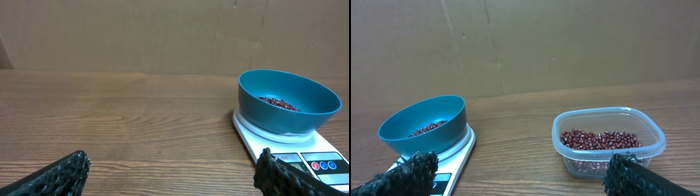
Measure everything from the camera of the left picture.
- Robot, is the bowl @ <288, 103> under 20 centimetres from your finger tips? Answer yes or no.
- No
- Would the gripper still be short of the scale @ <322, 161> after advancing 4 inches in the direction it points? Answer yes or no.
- Yes
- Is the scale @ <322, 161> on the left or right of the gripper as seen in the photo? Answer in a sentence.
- Relative to my fingers, the scale @ <322, 161> is on my right.
